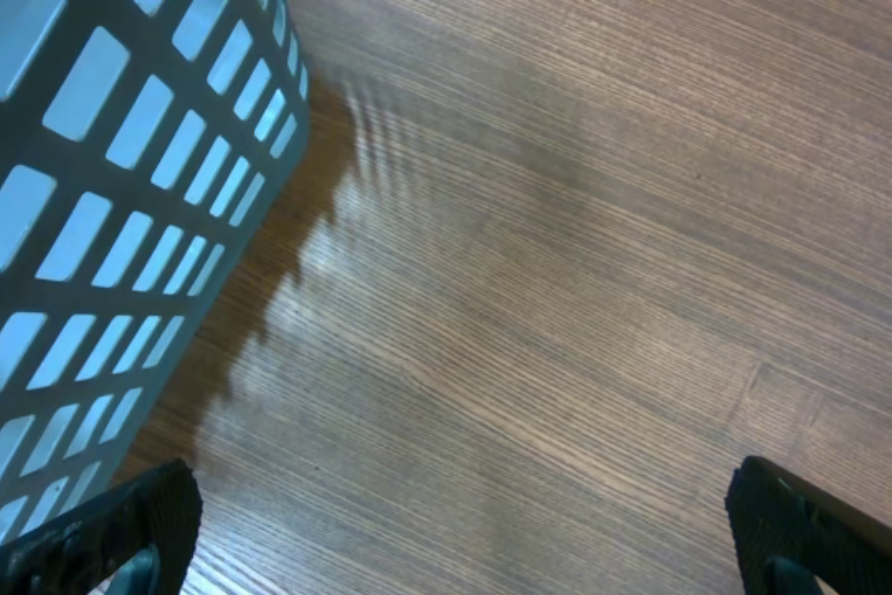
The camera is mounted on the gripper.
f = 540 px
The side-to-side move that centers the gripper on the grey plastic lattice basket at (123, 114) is 9.0 cm left.
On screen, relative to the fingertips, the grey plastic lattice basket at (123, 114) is higher.
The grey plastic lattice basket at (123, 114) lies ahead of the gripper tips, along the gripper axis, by 7.6 cm.
